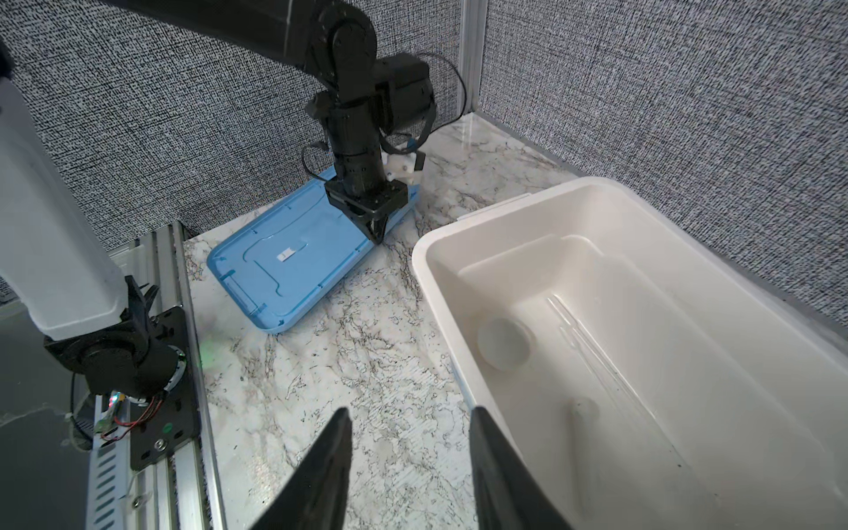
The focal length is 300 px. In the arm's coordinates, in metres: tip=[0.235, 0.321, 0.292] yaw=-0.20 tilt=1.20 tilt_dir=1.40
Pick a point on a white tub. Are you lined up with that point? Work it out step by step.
White tub: pixel (713, 442)
Going straight down, the gripper lands at: (427, 501)
Error right in the picture ≈ 0.273 m
Error up in the picture ≈ 0.035 m
Picture right, in the arm's axes = (cos(yaw), sin(yaw)) = (cos(-0.20), sin(-0.20)) = (0.980, -0.199)
Picture up, in the arm's axes = (-sin(yaw), cos(yaw)) = (0.199, 0.980)
Move = error right · picture right + error up · picture up = 0.273 · (0.980, -0.199) + 0.035 · (0.199, 0.980) = (0.275, -0.020) m
Target = tip + move = (0.235, 0.321) + (0.275, -0.020) = (0.510, 0.301) m
Length of the move = √(0.275² + (-0.020)²) = 0.276 m
Lined up (within 0.02 m)? 0.276 ≥ 0.02, so no
